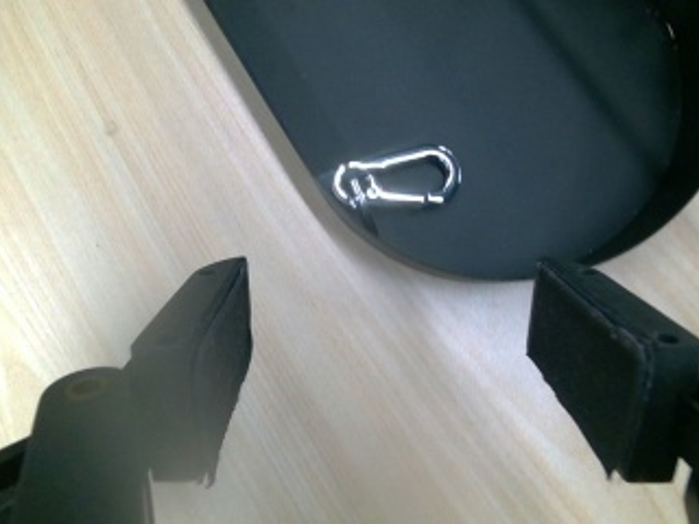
the tray located at (586, 99) range from camera: 18.4 cm
depth offset the point at (293, 365) relative to the point at (228, 370): 9.5 cm
the point at (538, 249) range from camera: 18.0 cm
the point at (291, 254) distance to camera: 18.4 cm
the point at (566, 234) depth estimate: 18.0 cm
the point at (320, 197) camera range: 18.6 cm
depth to the point at (282, 199): 18.6 cm
